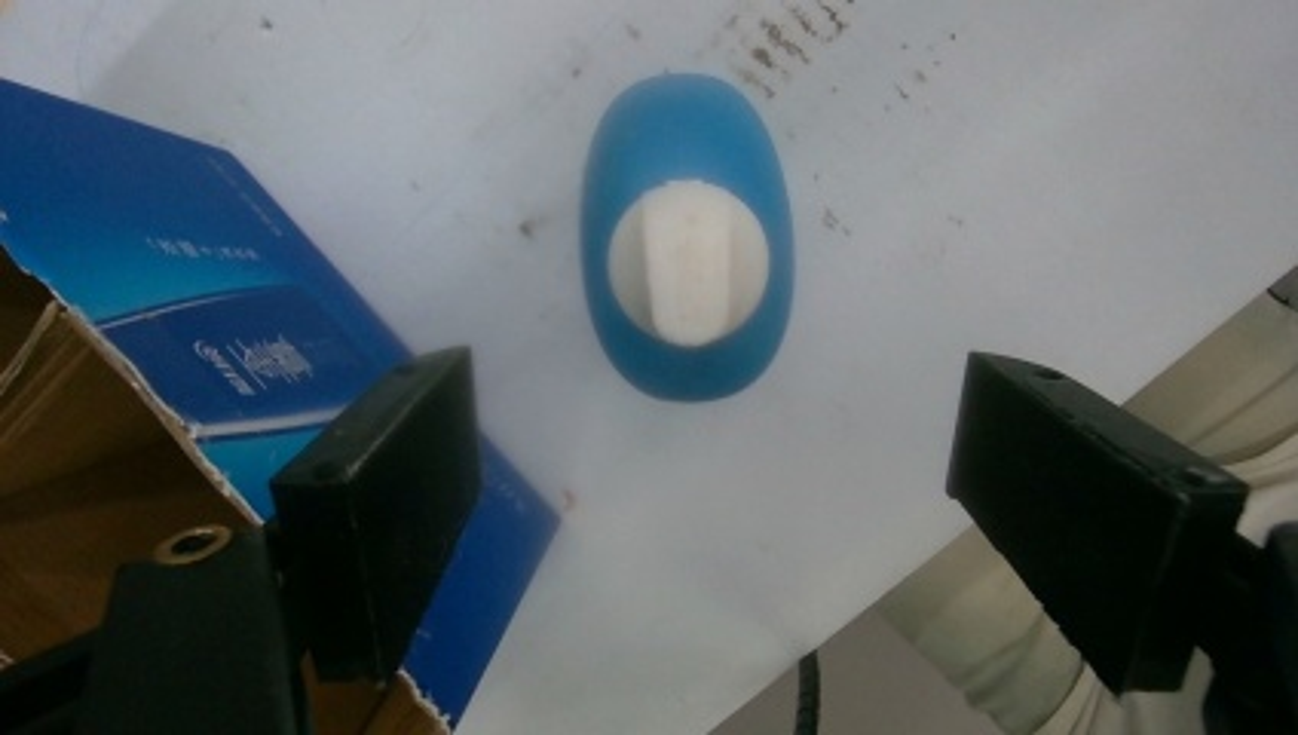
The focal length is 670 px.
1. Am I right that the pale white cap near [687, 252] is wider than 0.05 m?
nope
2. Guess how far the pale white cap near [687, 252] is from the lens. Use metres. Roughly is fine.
approx. 0.13 m
